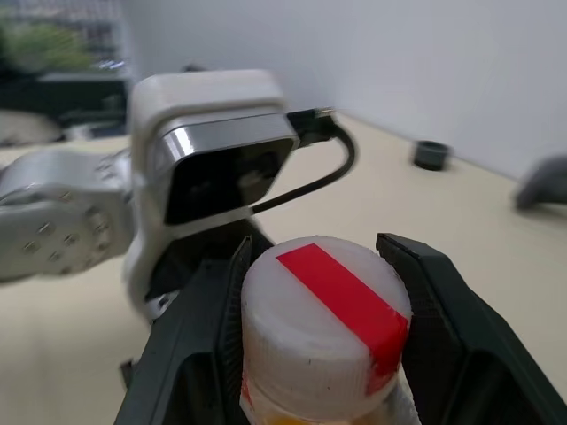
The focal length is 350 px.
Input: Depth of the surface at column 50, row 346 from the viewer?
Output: 24.3 cm
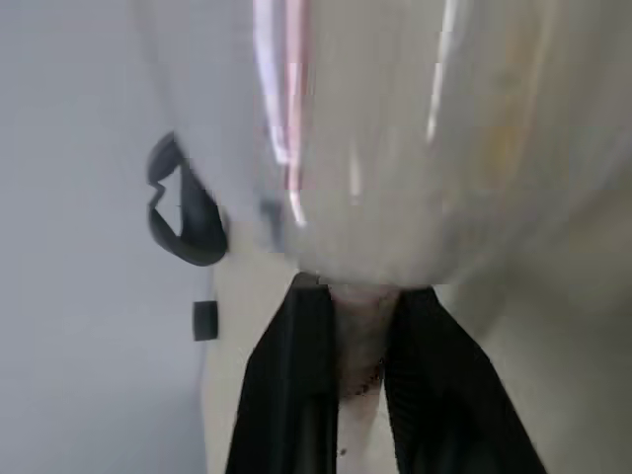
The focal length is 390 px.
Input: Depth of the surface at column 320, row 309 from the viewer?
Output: 6.6 cm
